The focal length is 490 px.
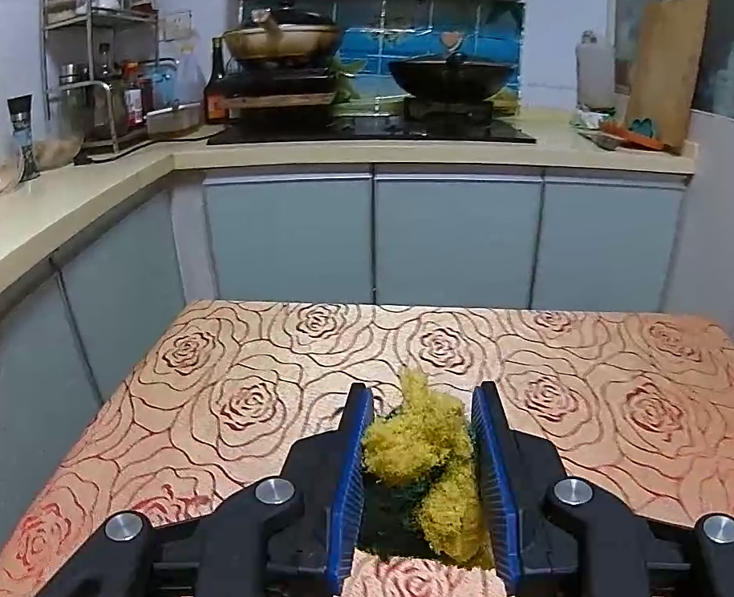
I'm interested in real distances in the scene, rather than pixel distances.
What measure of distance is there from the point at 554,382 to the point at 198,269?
0.873 metres

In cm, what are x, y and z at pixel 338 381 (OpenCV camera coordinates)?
(-2.7, 7.5, 44.6)

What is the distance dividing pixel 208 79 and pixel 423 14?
682 millimetres

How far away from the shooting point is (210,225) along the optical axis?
103.8 cm

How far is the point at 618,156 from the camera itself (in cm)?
95.3

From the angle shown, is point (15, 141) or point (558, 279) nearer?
point (15, 141)

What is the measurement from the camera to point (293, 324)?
0.537 m

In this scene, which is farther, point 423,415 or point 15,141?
point 15,141

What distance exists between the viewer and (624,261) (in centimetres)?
106.1

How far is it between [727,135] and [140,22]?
1.526 m

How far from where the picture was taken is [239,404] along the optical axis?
0.417 metres

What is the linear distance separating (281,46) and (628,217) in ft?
2.939

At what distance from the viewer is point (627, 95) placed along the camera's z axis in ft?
3.849

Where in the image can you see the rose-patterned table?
[257,387]

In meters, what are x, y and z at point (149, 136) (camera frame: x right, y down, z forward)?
(-0.585, -0.417, 1.173)

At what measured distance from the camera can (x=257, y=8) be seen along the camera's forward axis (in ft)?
4.152

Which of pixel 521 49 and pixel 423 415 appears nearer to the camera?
pixel 423 415

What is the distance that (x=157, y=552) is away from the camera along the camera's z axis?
2.68 inches
